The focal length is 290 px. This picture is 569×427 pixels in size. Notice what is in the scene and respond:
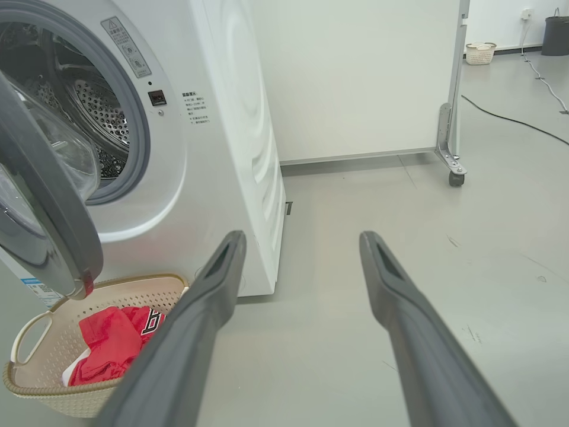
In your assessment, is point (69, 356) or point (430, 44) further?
point (430, 44)

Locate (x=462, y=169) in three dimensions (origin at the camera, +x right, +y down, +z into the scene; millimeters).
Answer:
(531, -130, 865)

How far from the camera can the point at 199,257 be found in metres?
0.558

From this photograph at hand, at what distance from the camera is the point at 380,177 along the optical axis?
3.407 feet

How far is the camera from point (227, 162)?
1.491 feet

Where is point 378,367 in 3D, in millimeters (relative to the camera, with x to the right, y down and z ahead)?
(157, 260, 463)

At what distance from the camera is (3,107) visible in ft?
0.751

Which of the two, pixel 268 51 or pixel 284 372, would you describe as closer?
pixel 284 372

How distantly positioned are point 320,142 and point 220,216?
636mm

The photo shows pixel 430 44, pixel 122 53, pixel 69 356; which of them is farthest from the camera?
pixel 430 44

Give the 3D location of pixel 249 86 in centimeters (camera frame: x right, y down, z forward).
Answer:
(-7.4, -26.6, 63.5)

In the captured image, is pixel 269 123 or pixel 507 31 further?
pixel 507 31

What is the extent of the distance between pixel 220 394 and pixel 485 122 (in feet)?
4.866

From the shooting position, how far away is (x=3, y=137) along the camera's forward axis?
0.229 metres

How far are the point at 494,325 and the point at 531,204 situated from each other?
1.452ft

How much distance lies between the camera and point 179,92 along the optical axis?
404 mm

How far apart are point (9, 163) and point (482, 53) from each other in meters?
3.261

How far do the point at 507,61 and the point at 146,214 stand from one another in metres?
3.030

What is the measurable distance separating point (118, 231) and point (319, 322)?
420mm

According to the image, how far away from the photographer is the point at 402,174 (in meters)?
1.023

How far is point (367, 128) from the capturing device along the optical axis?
996mm

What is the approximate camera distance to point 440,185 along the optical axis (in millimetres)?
919

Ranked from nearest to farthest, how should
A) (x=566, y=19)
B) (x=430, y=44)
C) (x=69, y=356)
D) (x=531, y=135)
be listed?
(x=69, y=356)
(x=430, y=44)
(x=531, y=135)
(x=566, y=19)
